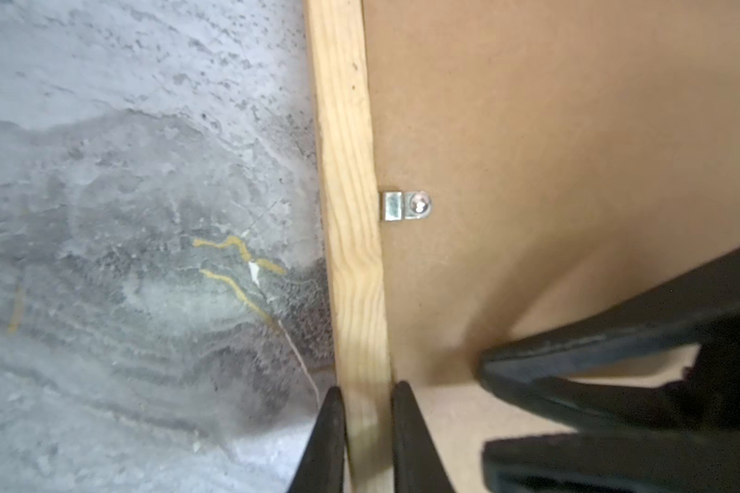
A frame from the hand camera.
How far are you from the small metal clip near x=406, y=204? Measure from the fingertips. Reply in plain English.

It's 2.3 inches.

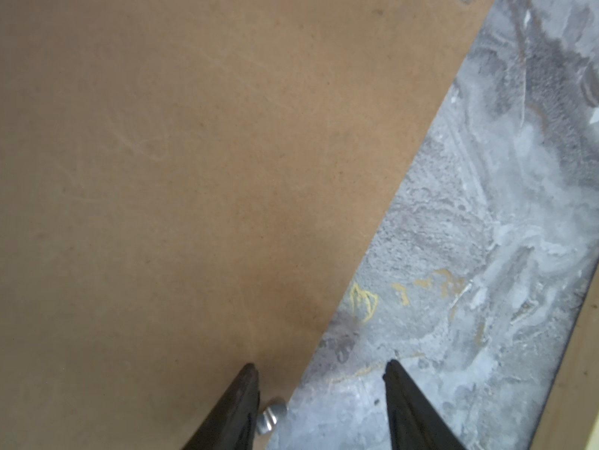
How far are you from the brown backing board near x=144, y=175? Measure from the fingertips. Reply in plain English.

It's 3.6 inches.

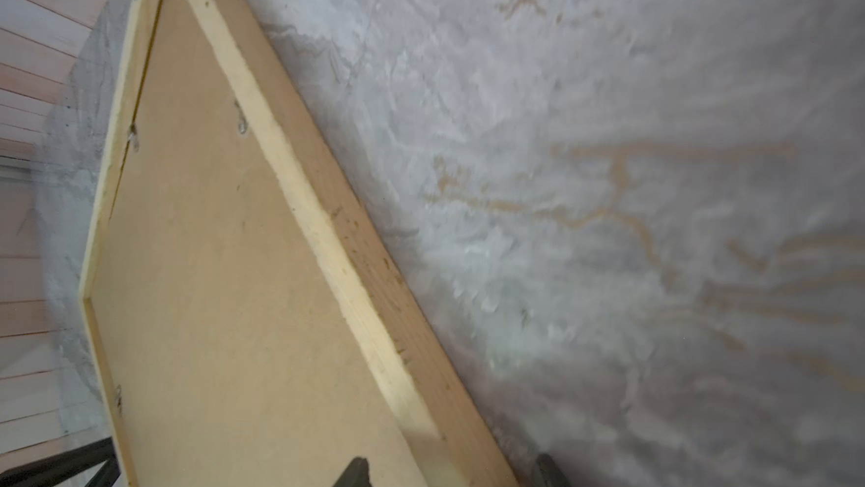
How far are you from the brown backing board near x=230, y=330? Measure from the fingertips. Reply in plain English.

It's 6.1 inches.

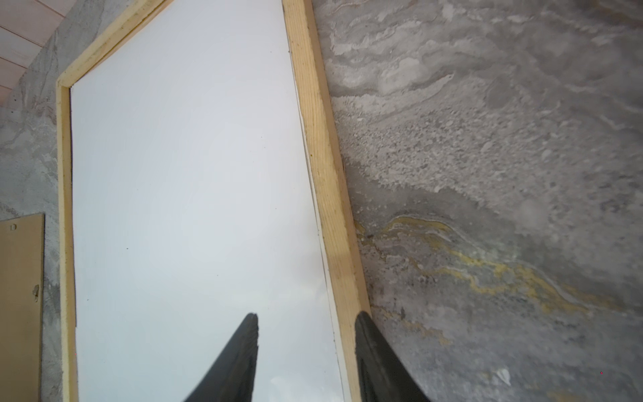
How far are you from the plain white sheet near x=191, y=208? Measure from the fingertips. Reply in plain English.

It's 5.1 inches.

